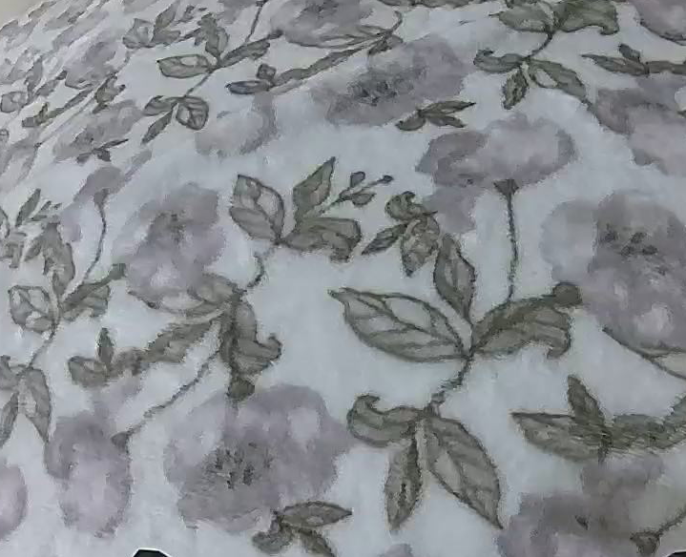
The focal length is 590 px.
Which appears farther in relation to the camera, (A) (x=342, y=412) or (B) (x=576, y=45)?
(B) (x=576, y=45)

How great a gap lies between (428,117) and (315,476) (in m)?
0.18

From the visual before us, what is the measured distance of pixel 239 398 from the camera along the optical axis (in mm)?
229

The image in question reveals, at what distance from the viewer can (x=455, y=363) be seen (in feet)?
0.69

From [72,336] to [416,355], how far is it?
0.18 metres

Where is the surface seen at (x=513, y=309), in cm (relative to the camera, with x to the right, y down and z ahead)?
(6.4, 1.1, 21.4)

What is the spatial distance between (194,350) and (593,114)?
21.2 centimetres

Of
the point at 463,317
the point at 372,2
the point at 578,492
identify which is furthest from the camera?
the point at 372,2

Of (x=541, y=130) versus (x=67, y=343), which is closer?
(x=541, y=130)

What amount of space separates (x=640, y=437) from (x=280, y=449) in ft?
0.43

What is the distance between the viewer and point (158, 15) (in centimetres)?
44.1

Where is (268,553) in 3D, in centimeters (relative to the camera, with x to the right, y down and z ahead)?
(-2.9, 9.7, 19.3)

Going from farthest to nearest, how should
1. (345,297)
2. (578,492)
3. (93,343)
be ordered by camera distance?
(93,343) → (345,297) → (578,492)

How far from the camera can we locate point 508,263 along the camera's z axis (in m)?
0.23

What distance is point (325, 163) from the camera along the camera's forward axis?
0.28 m

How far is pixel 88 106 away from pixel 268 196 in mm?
215

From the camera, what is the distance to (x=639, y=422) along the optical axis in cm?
17.8

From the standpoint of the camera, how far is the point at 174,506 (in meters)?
0.21

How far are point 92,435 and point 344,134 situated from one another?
0.19m

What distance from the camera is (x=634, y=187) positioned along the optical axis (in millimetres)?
227

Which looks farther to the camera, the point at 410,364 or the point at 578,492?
the point at 410,364

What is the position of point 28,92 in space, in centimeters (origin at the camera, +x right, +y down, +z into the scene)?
(-28.5, -17.9, 46.2)

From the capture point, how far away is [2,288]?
32.2 cm
